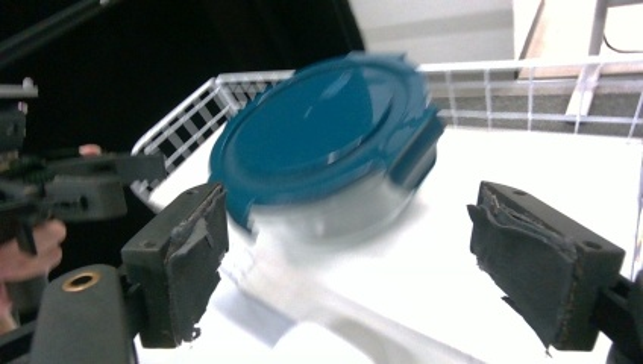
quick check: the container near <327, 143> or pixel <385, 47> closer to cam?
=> the container near <327, 143>
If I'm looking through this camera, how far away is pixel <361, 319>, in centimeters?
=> 37 centimeters
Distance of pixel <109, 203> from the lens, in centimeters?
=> 20 centimeters
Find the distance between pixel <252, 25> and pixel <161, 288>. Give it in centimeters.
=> 147 centimeters
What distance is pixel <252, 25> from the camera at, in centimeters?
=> 135 centimeters
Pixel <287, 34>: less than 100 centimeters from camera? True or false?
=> false
